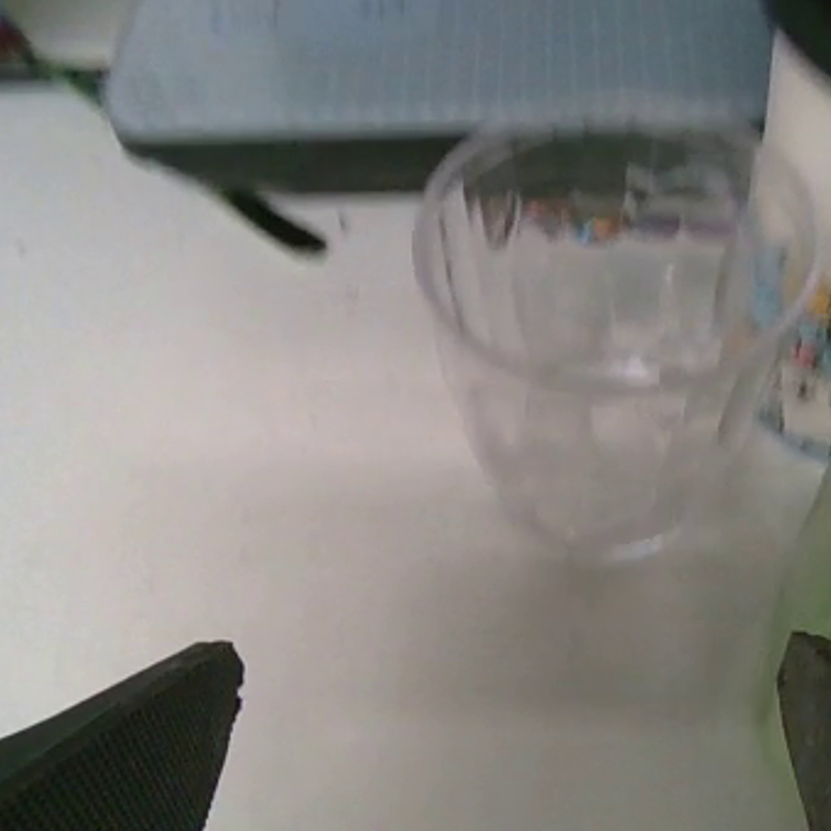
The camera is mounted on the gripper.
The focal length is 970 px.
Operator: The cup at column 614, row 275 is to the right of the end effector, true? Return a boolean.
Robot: True
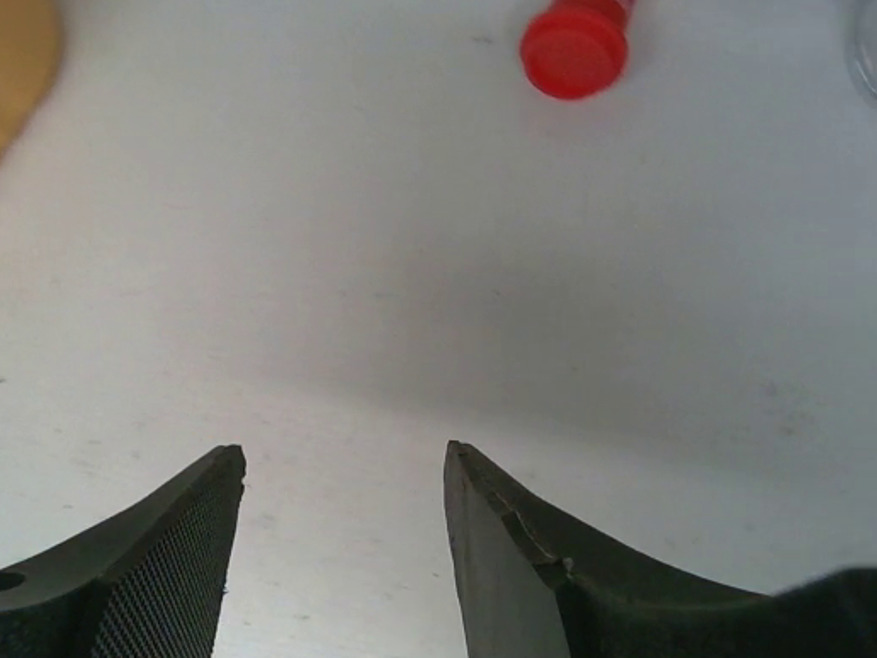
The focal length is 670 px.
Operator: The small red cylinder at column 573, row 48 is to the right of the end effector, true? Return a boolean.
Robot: True
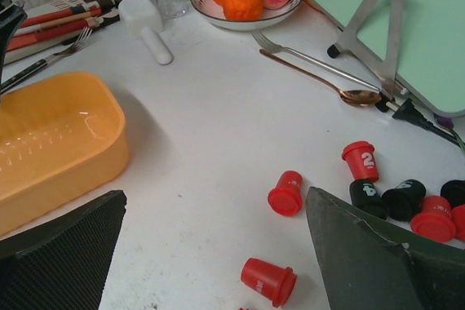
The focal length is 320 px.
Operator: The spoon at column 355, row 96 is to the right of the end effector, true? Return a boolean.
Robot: True
